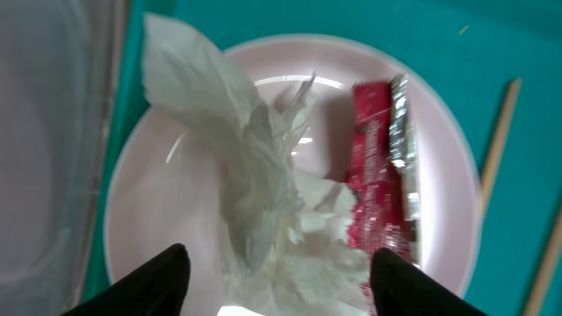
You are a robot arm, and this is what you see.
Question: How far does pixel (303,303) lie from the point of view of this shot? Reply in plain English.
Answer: Roughly 14.2 centimetres from the viewpoint.

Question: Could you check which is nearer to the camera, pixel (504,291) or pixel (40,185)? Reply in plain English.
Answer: Pixel (40,185) is the nearer one.

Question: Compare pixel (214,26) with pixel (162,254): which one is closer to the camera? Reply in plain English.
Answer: It looks like pixel (162,254) is nearer.

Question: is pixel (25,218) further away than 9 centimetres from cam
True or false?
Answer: True

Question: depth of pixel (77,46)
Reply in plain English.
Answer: I'd say 13.9 centimetres.

